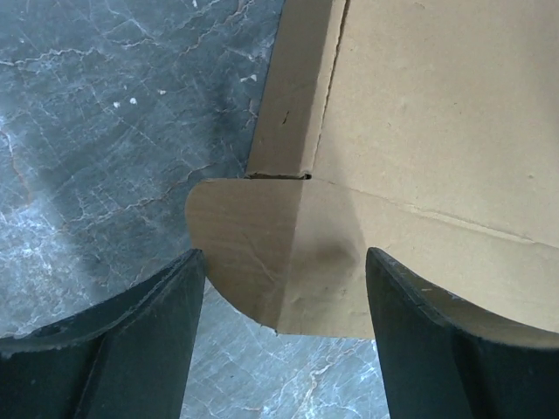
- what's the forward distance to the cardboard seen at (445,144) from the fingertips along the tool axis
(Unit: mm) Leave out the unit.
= 55
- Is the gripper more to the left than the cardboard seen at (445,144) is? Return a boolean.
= true
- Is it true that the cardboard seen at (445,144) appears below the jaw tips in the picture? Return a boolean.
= false
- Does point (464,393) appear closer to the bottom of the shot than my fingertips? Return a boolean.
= true
